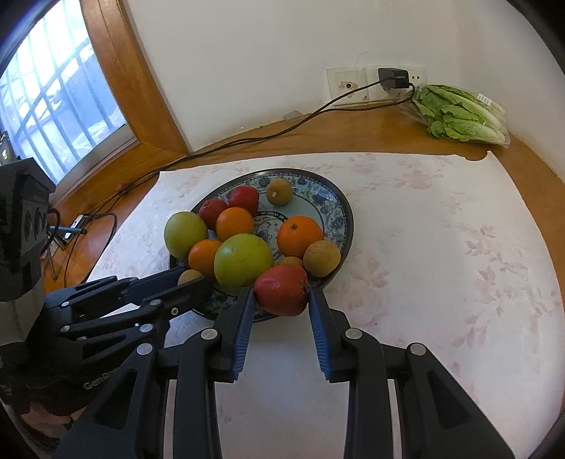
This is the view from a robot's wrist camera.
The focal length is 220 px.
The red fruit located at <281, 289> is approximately 0.031 metres in width.
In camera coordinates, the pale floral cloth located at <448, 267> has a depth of 0.137 metres.
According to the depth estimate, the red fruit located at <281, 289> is 0.113 metres from the camera.
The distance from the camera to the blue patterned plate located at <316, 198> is 0.212 metres.
